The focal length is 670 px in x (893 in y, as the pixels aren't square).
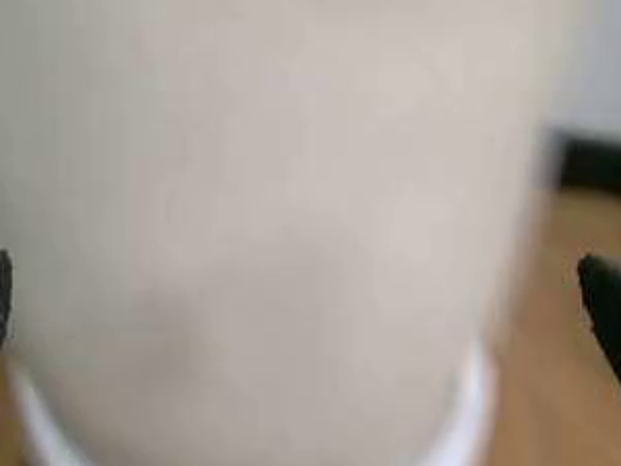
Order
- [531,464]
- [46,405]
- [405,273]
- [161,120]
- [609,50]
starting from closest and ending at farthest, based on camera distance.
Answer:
[161,120] → [405,273] → [46,405] → [531,464] → [609,50]

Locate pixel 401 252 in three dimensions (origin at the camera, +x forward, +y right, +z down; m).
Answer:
(0.338, 0.043, 0.007)

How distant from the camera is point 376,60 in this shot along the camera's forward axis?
0.282m

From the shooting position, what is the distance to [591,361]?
0.710 metres

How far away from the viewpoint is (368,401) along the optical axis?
1.272 feet

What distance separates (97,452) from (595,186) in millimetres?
703

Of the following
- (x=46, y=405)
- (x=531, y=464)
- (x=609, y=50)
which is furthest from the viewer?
(x=609, y=50)

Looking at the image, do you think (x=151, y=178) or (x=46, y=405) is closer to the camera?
(x=151, y=178)

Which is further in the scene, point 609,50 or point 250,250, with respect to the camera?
point 609,50

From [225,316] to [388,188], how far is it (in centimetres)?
9.3

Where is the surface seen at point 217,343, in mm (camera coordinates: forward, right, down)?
(343, -49, 43)

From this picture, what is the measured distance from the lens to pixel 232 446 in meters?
0.384

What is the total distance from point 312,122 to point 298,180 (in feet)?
0.074

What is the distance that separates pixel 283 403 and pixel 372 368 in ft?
0.167

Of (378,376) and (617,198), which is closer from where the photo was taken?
(378,376)

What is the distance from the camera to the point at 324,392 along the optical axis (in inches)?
14.67

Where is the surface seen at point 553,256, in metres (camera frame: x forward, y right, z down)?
(0.805, 0.275, 0.021)

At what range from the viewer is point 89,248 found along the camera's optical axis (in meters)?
0.317

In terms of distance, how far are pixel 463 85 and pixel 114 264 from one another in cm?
17.3

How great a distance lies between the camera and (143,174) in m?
0.292

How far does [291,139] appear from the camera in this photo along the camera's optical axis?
11.43 inches

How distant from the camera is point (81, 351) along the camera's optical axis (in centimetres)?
35.8

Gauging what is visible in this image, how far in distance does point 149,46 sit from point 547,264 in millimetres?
634
